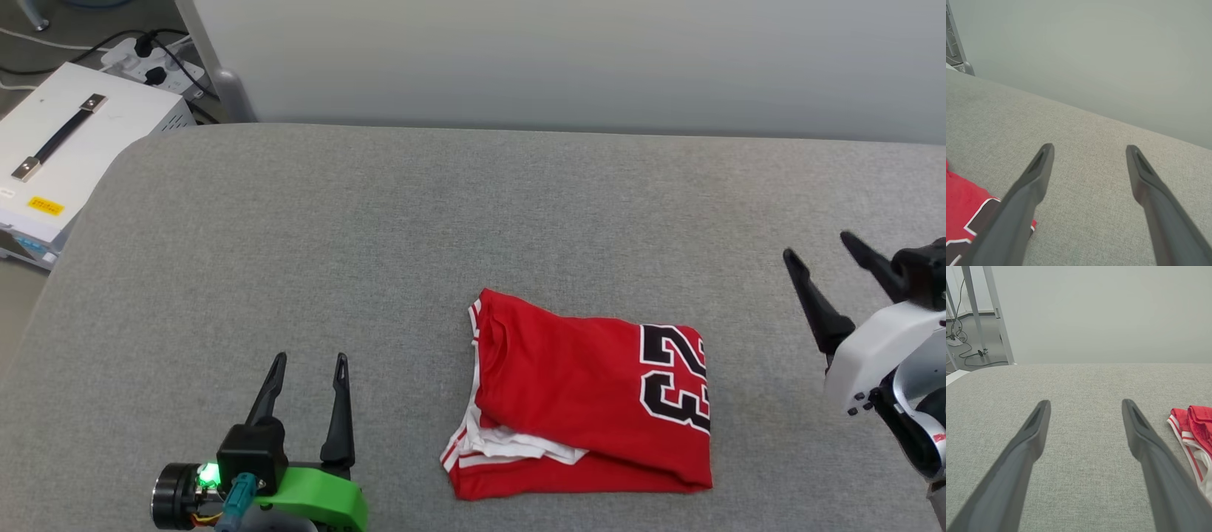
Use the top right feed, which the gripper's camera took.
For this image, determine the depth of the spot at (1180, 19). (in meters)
Around 0.394 m

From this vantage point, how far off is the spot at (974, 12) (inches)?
Around 24.1 in

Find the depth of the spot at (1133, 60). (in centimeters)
Around 49.4 cm

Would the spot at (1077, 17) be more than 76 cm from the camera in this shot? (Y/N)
N

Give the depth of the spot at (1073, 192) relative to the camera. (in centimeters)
Around 26.6 cm

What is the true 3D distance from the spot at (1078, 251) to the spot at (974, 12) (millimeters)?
Around 772 mm

